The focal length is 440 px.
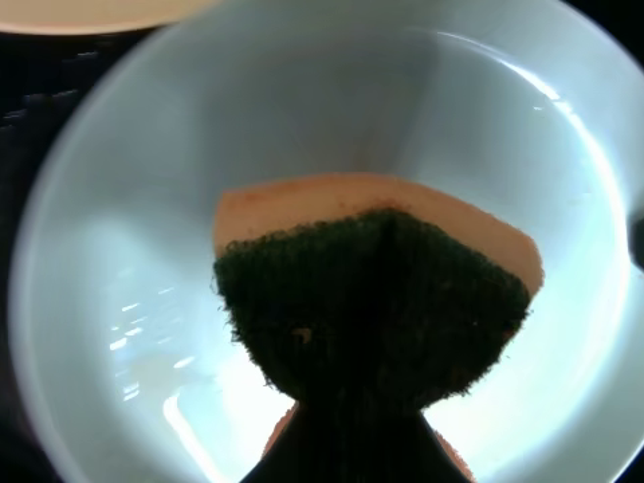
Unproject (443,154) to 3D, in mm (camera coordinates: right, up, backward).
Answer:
(34, 25, -121)

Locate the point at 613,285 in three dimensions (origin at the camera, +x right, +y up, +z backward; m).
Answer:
(0.095, -0.014, -0.134)

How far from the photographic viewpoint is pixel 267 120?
0.116 m

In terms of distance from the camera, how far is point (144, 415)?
13.4 centimetres

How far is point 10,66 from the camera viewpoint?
110mm

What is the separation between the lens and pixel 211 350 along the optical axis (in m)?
0.131

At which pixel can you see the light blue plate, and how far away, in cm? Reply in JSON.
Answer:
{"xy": [122, 269], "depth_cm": 12.3}

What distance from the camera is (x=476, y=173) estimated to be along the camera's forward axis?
0.123 meters

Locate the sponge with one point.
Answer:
(379,295)

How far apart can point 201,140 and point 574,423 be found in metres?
0.153

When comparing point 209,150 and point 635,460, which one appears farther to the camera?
point 635,460

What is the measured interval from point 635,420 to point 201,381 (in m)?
0.144

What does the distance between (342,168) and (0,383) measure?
0.115 meters

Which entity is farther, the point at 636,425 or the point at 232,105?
the point at 636,425

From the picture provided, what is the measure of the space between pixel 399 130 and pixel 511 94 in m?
0.033

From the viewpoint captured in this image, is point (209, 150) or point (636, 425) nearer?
point (209, 150)

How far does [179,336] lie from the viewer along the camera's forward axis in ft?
0.423

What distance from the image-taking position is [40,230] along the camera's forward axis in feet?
0.383

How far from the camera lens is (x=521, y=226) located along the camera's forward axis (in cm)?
12.7
